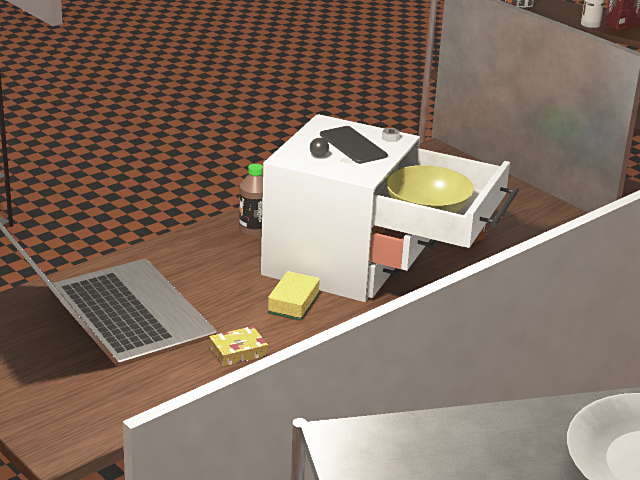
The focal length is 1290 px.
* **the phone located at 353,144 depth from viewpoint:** 9 feet
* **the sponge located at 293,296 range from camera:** 8 feet
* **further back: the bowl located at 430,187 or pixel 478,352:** the bowl located at 430,187
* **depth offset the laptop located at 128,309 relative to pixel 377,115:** -8 feet
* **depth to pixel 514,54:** 10 feet
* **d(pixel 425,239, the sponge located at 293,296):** 1 foot
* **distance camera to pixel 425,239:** 8 feet
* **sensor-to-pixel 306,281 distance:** 8 feet
